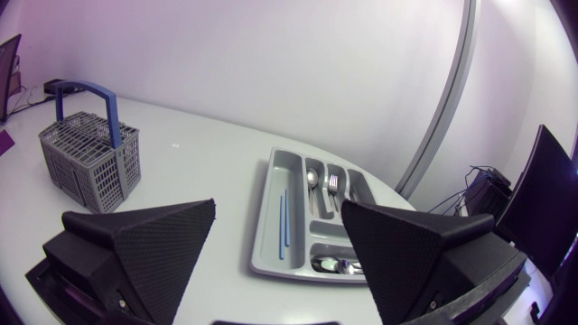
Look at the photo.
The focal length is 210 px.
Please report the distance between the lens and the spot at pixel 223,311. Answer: ~0.210 m
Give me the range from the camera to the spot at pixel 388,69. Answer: ~0.686 m
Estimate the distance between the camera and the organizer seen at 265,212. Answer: ~0.354 m
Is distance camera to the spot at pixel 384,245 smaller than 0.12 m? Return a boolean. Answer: True
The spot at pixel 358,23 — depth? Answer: ~0.610 m
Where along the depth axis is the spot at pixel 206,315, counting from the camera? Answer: ~0.195 m
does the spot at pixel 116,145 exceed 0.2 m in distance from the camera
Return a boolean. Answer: True
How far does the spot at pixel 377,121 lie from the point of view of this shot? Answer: ~0.788 m
